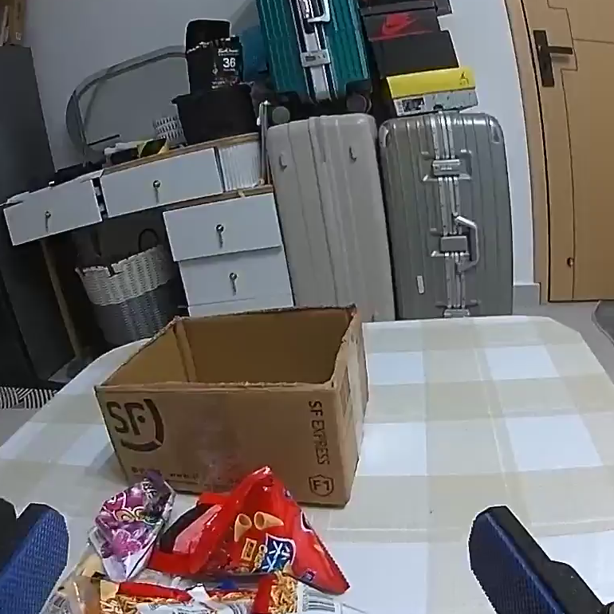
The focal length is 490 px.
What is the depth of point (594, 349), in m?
1.419
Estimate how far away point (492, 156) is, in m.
1.152
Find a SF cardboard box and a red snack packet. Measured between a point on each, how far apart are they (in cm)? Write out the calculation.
SF cardboard box: at (221, 396), depth ~ 34.0 cm
Red snack packet: at (252, 529), depth ~ 28.1 cm
Gap across the image ~ 8.0 cm
Depth gap = 34.0 - 28.1 = 5.9 cm
Total distance = sqrt(gap across the image**2 + depth gap**2) = sqrt(8.0**2 + 5.9**2) = 9.9 cm
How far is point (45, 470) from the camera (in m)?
0.486
